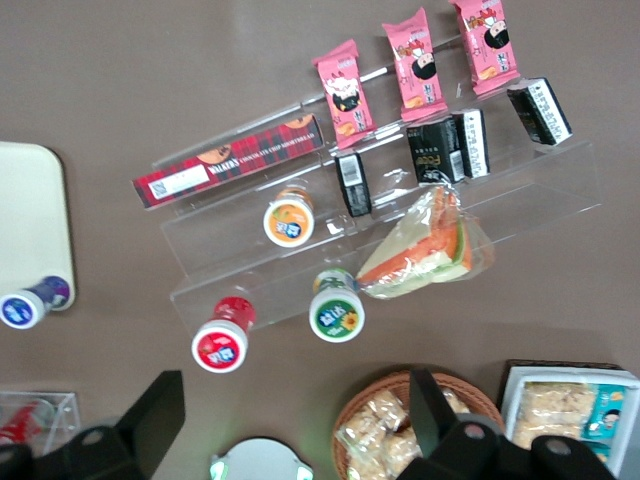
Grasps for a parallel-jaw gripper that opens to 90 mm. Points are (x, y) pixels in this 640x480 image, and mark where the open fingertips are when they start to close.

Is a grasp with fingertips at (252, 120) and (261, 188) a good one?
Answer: No

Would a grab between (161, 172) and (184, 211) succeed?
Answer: No

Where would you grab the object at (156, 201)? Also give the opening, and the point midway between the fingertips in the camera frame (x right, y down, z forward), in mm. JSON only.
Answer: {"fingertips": [[222, 138], [241, 185]], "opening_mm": 63, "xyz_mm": [-118, -101, 493]}

